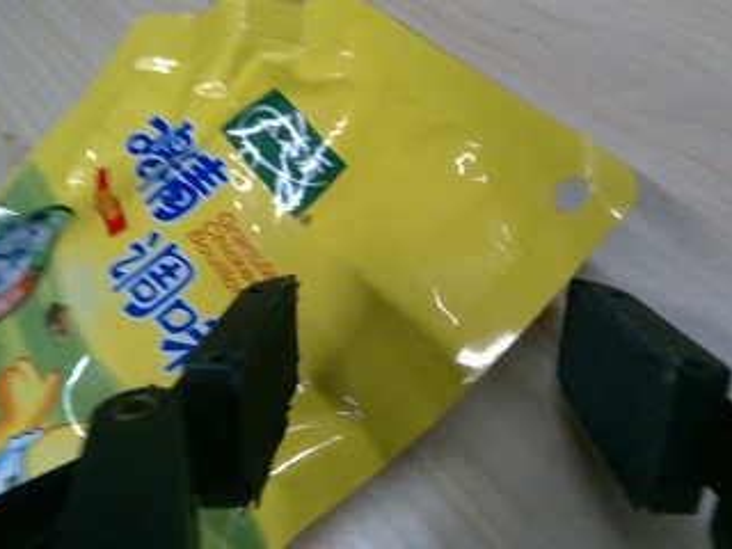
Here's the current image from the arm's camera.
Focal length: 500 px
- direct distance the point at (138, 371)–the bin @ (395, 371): not visible
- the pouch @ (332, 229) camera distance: 4.8 in
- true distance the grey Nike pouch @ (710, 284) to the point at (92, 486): can't see any grey Nike pouch
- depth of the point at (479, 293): 3.6 in
